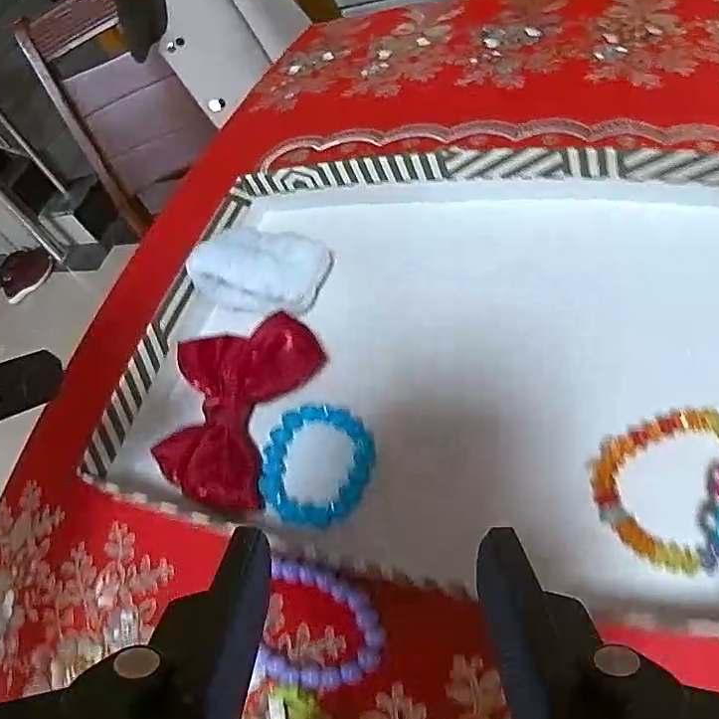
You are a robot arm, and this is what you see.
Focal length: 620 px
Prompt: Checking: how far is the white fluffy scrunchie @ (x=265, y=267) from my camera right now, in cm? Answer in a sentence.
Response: Seen from the camera, the white fluffy scrunchie @ (x=265, y=267) lies at a depth of 33.7 cm.

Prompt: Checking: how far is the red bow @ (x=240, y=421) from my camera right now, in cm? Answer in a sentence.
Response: Seen from the camera, the red bow @ (x=240, y=421) lies at a depth of 31.2 cm.

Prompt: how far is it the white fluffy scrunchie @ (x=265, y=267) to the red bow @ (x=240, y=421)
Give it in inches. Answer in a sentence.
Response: Taking depth into account, the white fluffy scrunchie @ (x=265, y=267) and the red bow @ (x=240, y=421) are 3.5 in apart.

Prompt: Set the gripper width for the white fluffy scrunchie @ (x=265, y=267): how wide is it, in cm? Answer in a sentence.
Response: The width of the white fluffy scrunchie @ (x=265, y=267) is 4.9 cm.

